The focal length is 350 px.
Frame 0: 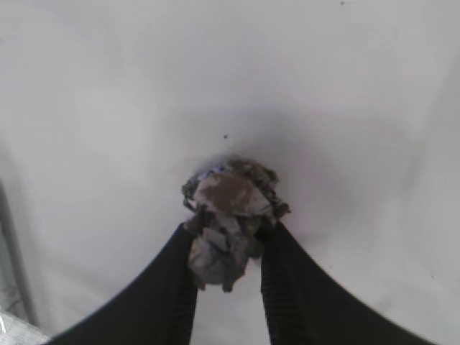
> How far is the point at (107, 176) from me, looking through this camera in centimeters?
Roughly 11 centimetres.
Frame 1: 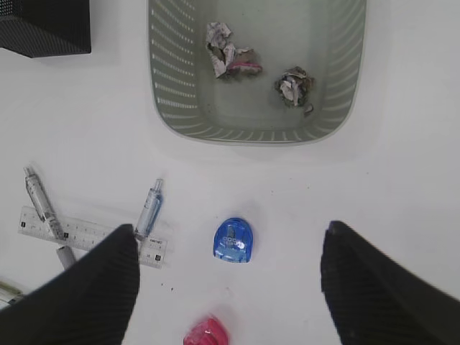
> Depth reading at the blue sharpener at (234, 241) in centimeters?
Maybe 33 centimetres.
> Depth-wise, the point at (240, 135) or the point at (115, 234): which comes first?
The point at (115, 234) is the nearer one.
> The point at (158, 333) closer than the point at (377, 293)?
nope
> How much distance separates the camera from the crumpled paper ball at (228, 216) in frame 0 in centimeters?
About 10 centimetres.
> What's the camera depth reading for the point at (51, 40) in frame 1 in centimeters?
Estimated at 33 centimetres.
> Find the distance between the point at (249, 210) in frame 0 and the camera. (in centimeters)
Approximately 10 centimetres.
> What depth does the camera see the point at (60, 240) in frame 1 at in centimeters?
Roughly 37 centimetres from the viewpoint.
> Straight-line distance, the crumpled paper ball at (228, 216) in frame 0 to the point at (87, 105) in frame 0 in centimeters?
Somewhere around 6 centimetres.
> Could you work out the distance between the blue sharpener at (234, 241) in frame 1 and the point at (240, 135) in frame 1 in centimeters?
I'd say 10 centimetres.
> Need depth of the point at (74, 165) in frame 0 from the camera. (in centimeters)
11 centimetres from the camera.
